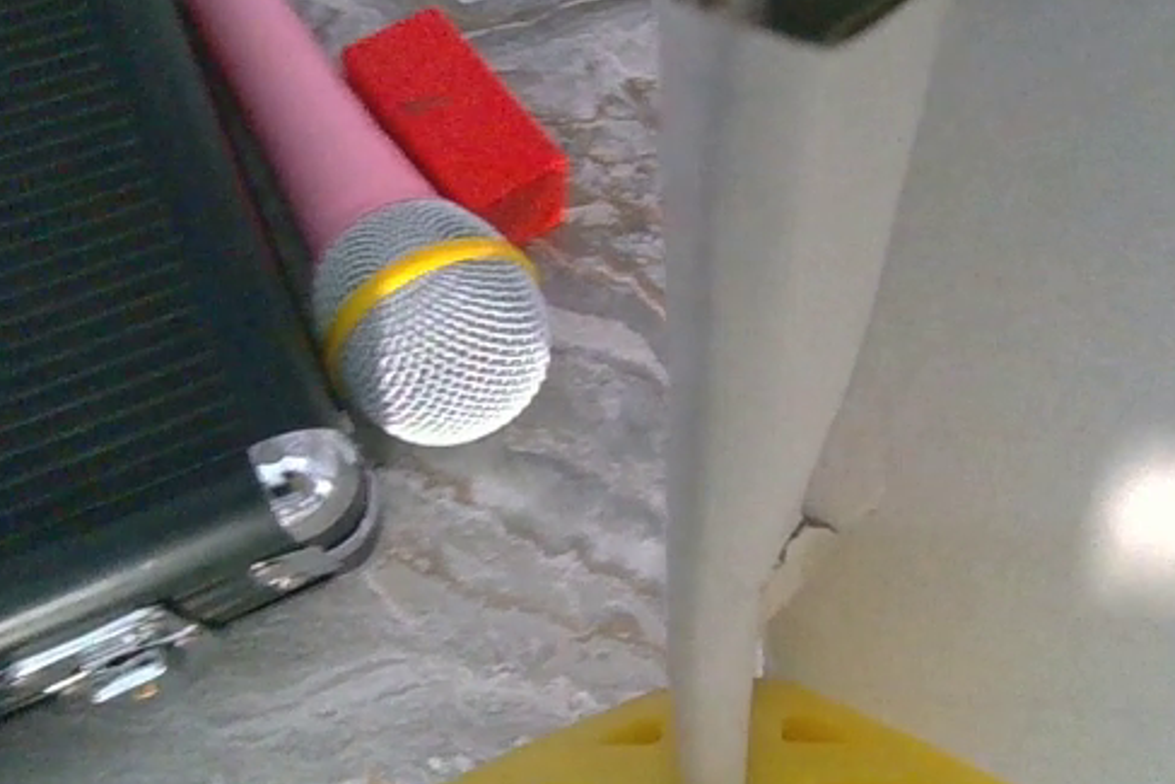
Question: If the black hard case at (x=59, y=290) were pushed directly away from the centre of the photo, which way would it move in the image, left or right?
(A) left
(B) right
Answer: (A)

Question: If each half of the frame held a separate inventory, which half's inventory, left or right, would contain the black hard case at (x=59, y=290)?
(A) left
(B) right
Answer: (A)

